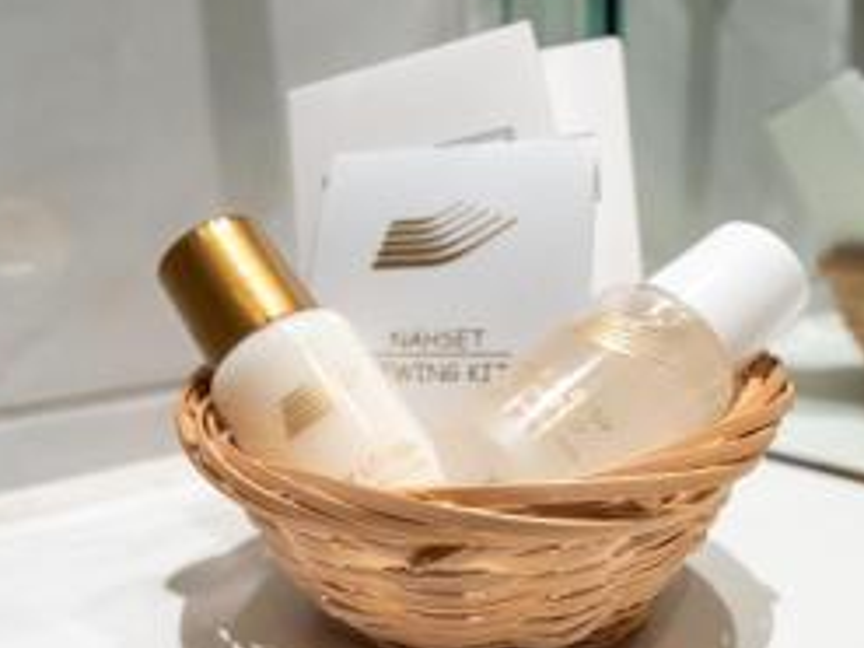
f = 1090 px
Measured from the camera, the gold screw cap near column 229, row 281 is 25.6 cm away.
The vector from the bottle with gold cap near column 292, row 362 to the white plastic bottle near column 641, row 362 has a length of 7.8 cm.
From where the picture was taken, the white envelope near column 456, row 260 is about 27.6 cm away.
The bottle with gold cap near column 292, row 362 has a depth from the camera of 24.3 cm.
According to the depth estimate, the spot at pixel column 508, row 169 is 27.5 cm from the camera.
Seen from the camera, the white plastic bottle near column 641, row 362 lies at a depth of 24.1 cm.
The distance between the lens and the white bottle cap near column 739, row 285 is 26.2 cm.
